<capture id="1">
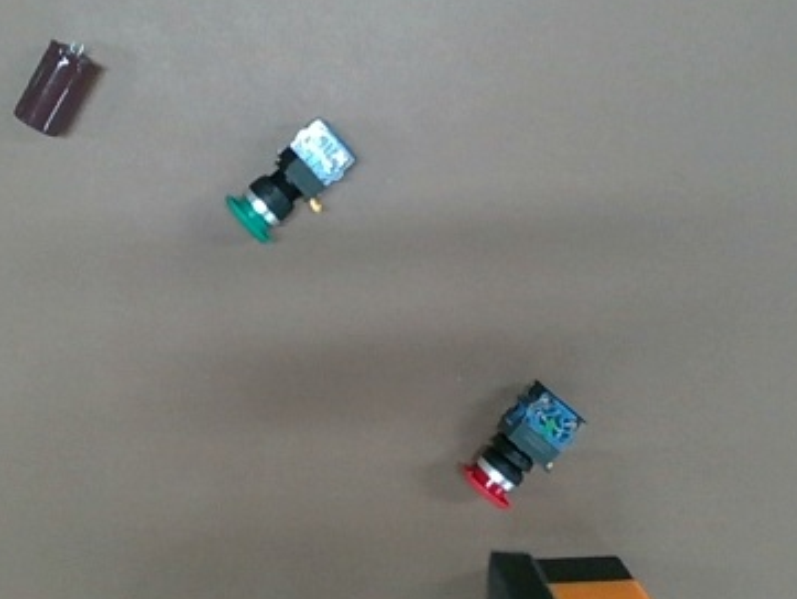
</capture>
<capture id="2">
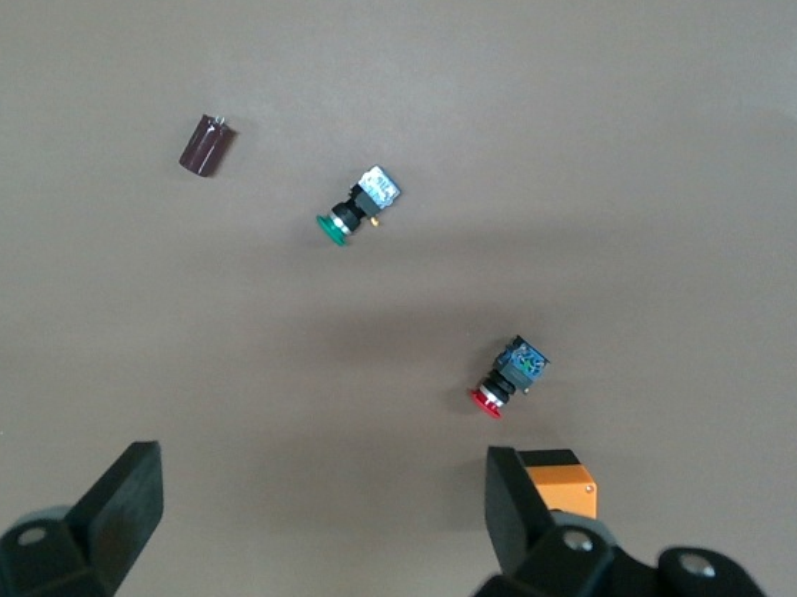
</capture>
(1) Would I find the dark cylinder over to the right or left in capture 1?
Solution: left
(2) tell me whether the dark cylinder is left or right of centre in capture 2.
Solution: left
